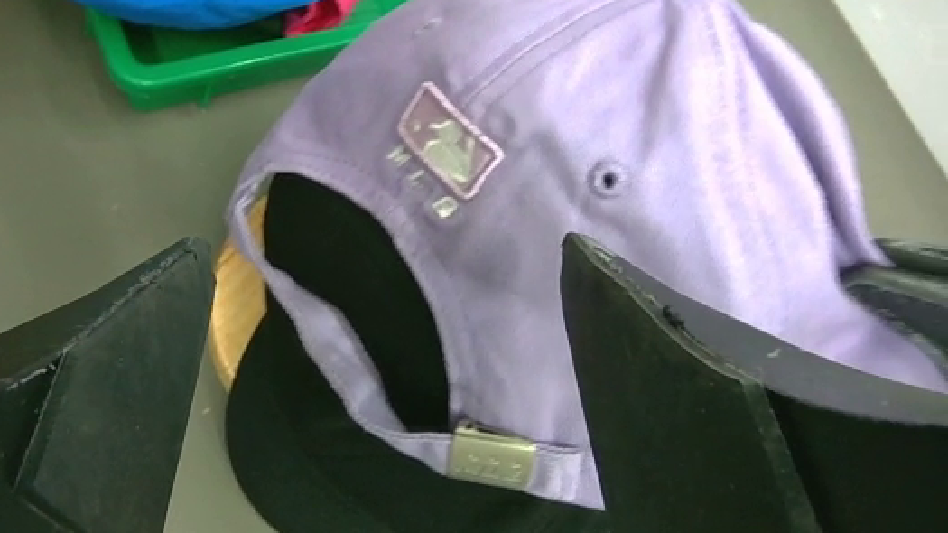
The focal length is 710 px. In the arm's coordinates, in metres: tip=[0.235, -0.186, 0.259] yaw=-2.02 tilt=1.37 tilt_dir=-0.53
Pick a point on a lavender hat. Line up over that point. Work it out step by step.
Lavender hat: pixel (537, 102)
Going straight down, the gripper lands at: (308, 321)
Error right in the image ≈ 0.038 m
Error up in the image ≈ 0.043 m
Image right, in the arm's axes = (cos(yaw), sin(yaw)) = (cos(-2.02), sin(-2.02)) = (-0.434, -0.901)
Image up, in the arm's axes = (-sin(yaw), cos(yaw)) = (0.901, -0.434)
Move = error right × image right + error up × image up = 0.038 × (-0.434, -0.901) + 0.043 × (0.901, -0.434) = (0.022, -0.053) m
Goal = tip + move = (0.235, -0.186) + (0.022, -0.053) = (0.257, -0.239) m
Distance to move = √(0.022² + (-0.053)²) = 0.057 m
Lined up to begin with (within 0.02 m)? 0.057 ≥ 0.02, so no
